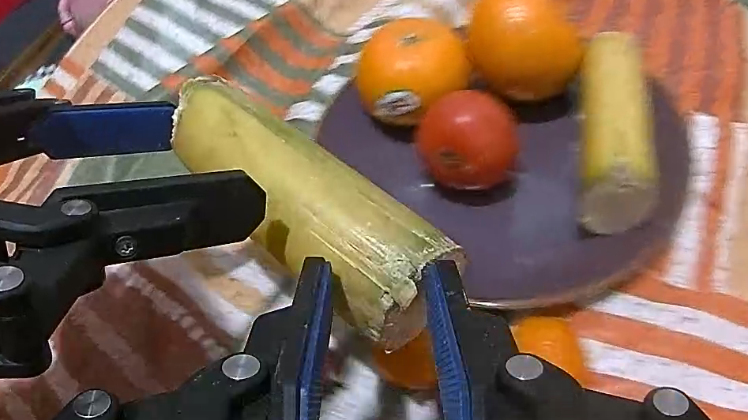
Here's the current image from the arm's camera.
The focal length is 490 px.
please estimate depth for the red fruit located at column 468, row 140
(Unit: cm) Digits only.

20.3

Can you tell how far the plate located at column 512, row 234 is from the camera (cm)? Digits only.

20.7

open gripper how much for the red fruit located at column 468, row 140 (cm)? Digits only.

4.6

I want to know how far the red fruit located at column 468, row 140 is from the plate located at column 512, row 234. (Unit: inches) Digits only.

1.8

